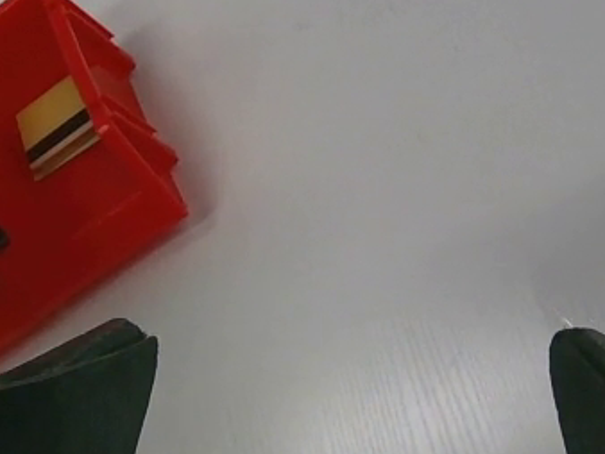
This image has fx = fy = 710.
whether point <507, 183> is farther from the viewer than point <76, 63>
no
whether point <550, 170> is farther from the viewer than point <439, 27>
no
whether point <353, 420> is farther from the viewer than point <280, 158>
no
